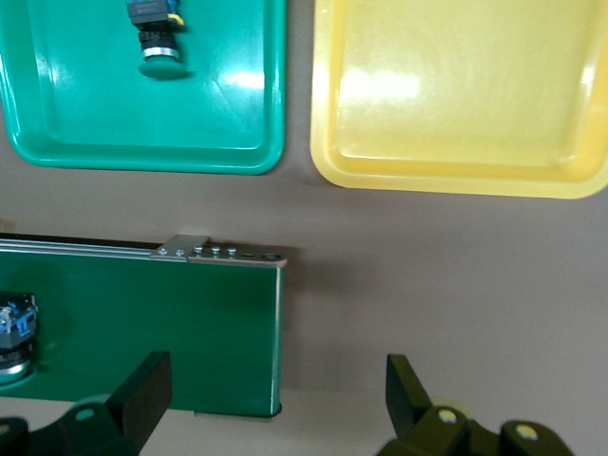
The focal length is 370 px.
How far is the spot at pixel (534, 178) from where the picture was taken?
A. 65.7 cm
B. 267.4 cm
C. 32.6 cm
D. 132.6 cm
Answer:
C
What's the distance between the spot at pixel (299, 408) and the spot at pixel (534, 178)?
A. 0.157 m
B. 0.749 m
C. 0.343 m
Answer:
C
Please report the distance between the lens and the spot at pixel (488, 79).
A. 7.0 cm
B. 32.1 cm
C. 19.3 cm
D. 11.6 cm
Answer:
B
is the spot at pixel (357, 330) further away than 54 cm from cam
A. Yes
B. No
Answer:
B
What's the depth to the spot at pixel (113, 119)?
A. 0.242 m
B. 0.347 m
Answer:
B
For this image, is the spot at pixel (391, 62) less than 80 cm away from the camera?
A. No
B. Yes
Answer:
B
